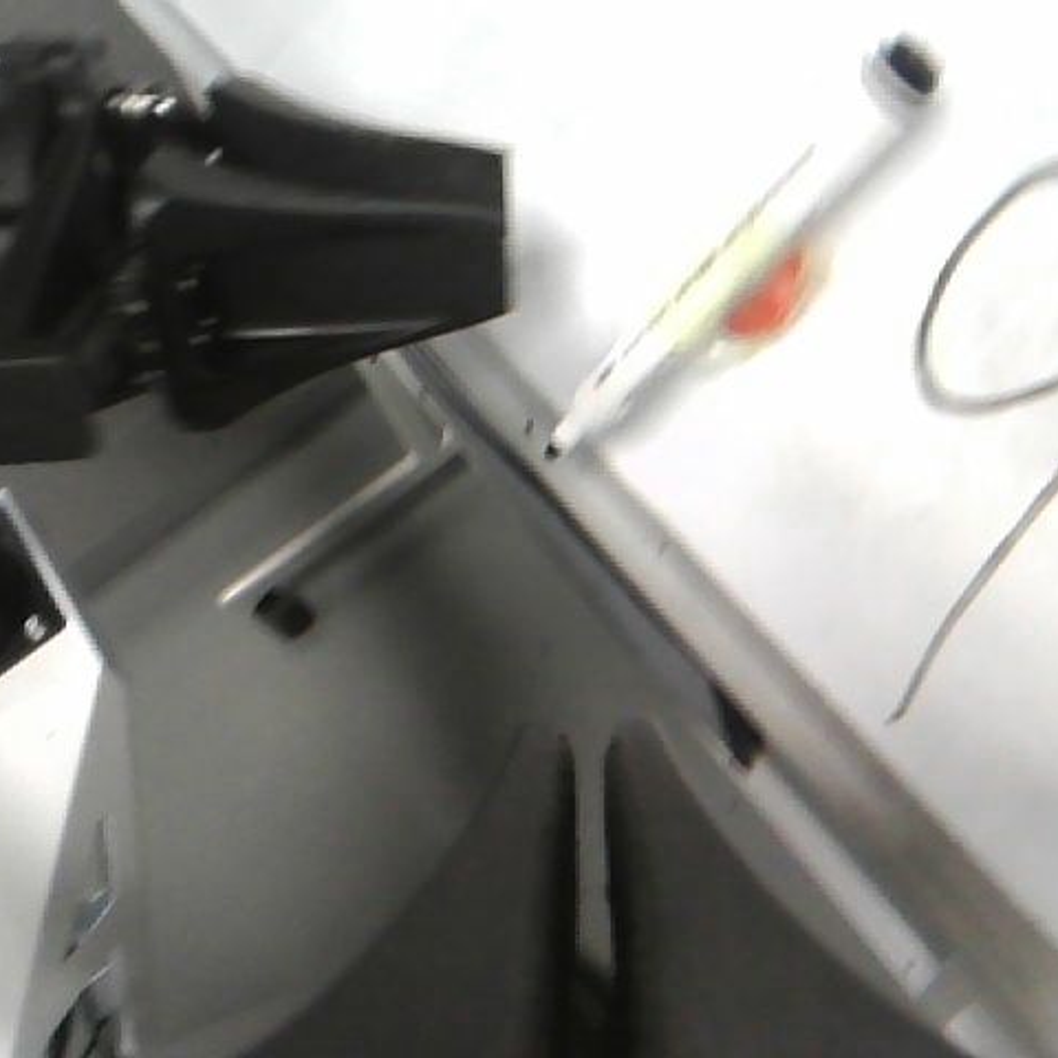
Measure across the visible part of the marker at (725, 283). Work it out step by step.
Physical span ≈ 13.4 cm
Opposite edges: (591, 434), (927, 57)
Span in the image = √((927 - 591)² + (434 - 57)²) = 505 px
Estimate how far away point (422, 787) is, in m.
1.252
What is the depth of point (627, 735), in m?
0.111
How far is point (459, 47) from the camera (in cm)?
34.6
